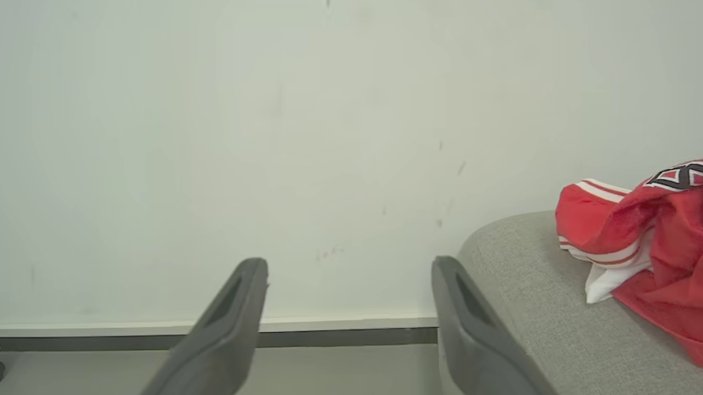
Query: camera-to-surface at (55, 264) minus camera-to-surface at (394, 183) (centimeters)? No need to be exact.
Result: That's about 10 cm.
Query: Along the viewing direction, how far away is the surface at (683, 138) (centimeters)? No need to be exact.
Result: It's 60 cm away.
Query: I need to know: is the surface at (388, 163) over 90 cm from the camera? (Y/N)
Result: N.
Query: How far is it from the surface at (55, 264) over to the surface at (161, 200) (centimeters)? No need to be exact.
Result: My estimate is 27 cm.
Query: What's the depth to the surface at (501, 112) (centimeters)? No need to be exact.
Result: Roughly 61 cm from the viewpoint.
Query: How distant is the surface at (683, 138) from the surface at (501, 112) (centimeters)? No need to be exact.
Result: Somewhere around 27 cm.
